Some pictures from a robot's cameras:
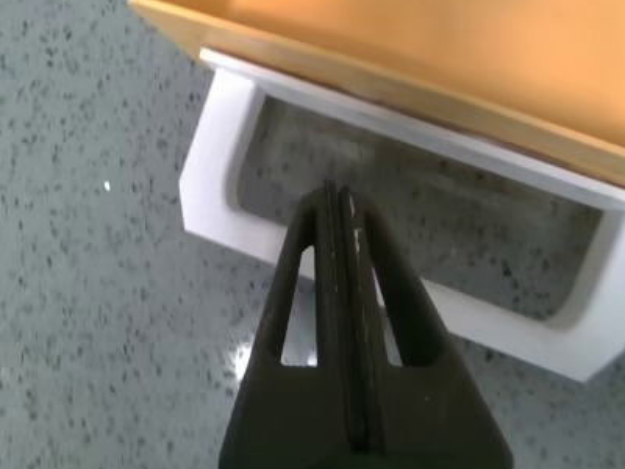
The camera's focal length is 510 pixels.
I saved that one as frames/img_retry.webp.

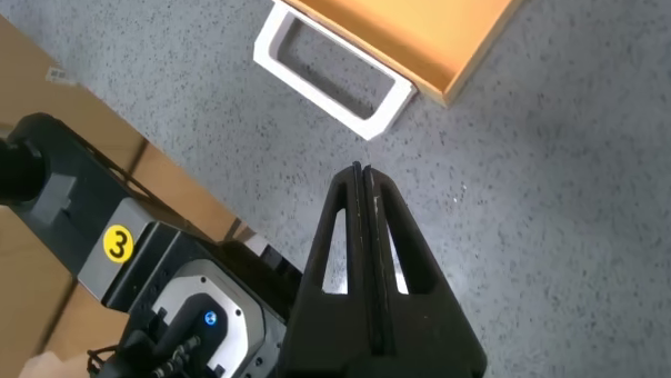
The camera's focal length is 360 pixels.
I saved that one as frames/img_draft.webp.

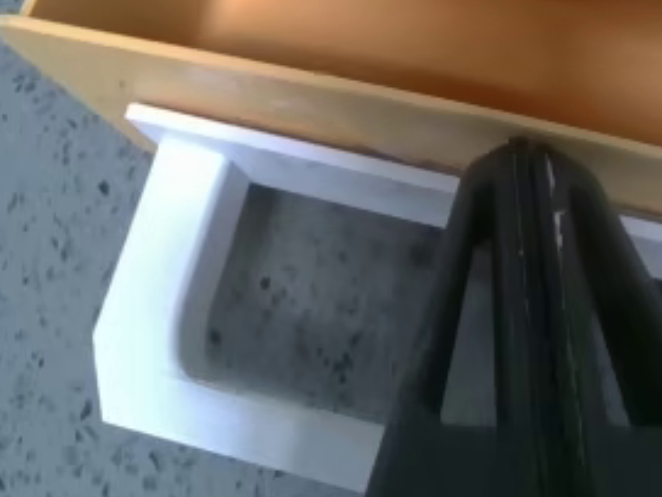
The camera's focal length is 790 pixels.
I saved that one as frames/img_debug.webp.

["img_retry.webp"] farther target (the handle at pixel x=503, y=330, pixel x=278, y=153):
pixel x=278, y=153
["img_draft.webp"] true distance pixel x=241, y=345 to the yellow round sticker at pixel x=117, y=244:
20.9 centimeters
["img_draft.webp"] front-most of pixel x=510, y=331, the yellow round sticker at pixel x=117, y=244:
pixel x=510, y=331
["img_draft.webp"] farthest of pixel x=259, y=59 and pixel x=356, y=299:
pixel x=259, y=59
